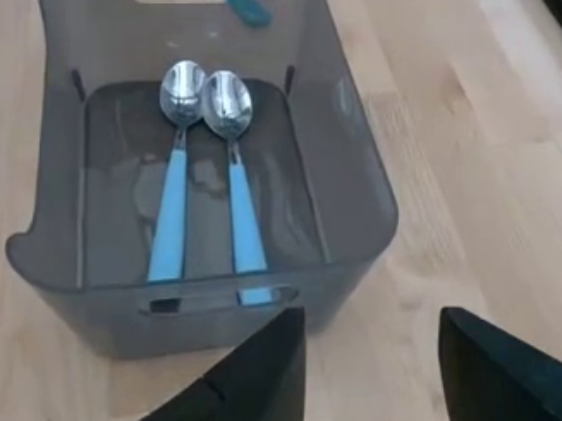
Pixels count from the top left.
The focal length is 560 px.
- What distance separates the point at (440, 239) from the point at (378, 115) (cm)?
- 9.7cm.
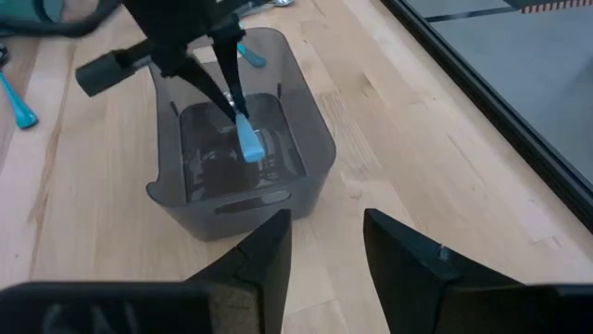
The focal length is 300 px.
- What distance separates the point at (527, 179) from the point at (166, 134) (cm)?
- 37.1cm.
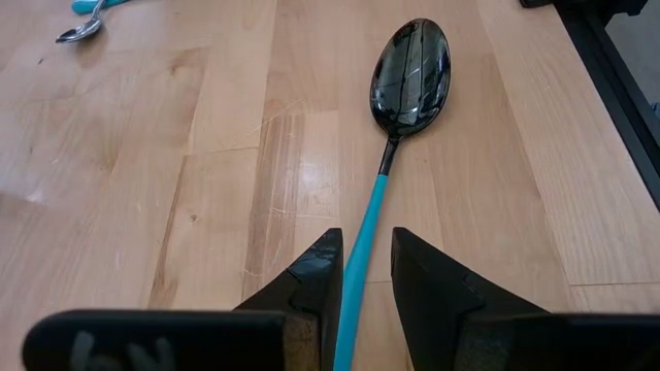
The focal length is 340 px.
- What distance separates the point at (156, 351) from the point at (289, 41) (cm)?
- 23.2cm.
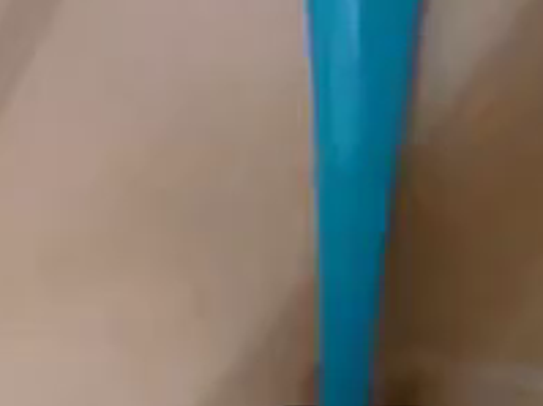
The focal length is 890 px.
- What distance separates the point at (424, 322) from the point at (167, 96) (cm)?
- 4.0cm.
